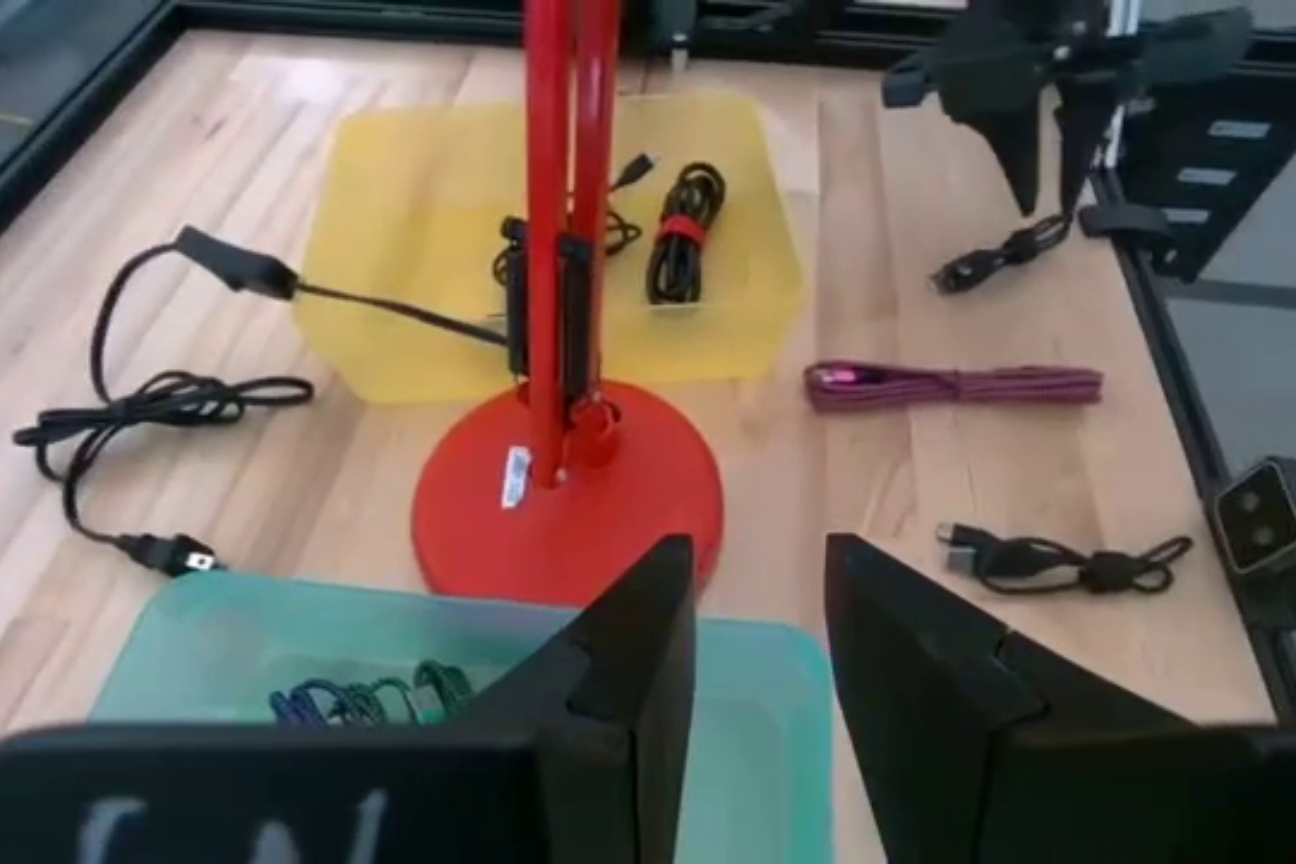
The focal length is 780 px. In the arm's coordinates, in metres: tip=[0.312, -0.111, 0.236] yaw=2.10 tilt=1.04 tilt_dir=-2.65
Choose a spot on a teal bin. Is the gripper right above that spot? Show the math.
Teal bin: pixel (238, 634)
Spot straight below the gripper: below the image
Error right in the image ≈ -0.189 m
Error up in the image ≈ 0.089 m
Image right, in the arm's axes = (cos(yaw), sin(yaw)) = (cos(2.10), sin(2.10)) = (-0.505, 0.863)
Image up, in the arm's axes = (-sin(yaw), cos(yaw)) = (-0.863, -0.505)
Move = error right * image right + error up * image up = -0.189 * (-0.505, 0.863) + 0.089 * (-0.863, -0.505) = (0.019, -0.208) m
New position = tip + move = (0.312, -0.111) + (0.019, -0.208) = (0.331, -0.319) m
Distance to move = sqrt(0.019^2 + (-0.208)^2) = 0.209 m
Lined up (within 0.02 m)? 0.209 >= 0.02, so no
